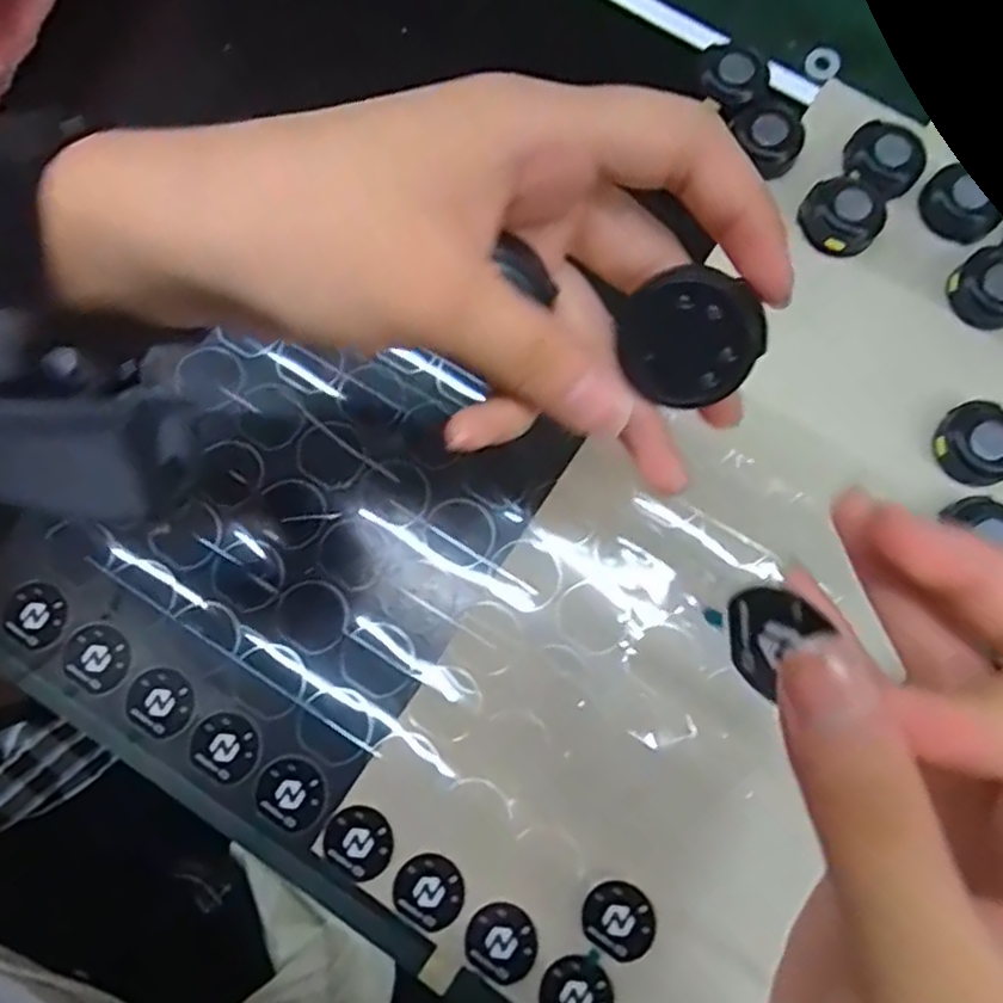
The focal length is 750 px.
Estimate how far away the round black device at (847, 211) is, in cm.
29.6
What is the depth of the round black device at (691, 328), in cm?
16.4
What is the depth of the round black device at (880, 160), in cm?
30.1
